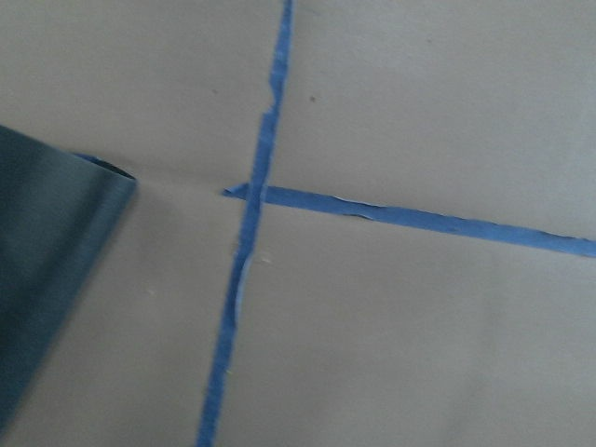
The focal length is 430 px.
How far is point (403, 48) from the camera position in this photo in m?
0.251

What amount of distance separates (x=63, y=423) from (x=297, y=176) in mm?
191

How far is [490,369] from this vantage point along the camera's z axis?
0.243 meters

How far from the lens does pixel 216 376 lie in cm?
24.2

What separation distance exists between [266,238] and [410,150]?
0.097 meters

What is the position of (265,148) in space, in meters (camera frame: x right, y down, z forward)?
(-0.019, -0.042, 0.247)

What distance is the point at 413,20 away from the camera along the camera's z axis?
0.252 metres

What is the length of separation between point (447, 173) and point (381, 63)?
0.074m

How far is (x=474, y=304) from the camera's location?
244 mm

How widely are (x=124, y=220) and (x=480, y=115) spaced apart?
0.213 metres

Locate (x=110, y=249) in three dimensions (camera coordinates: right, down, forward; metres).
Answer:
(-0.107, 0.015, 0.244)

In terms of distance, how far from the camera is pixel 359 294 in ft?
0.799

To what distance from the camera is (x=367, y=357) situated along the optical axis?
24.2 centimetres

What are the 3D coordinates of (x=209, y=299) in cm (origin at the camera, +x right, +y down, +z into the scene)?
(-5.0, 4.4, 24.2)

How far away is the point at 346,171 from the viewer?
0.244 m

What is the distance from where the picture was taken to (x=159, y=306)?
242mm

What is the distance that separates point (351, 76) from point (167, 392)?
20.7 cm

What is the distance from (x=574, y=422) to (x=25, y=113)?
14.07 inches
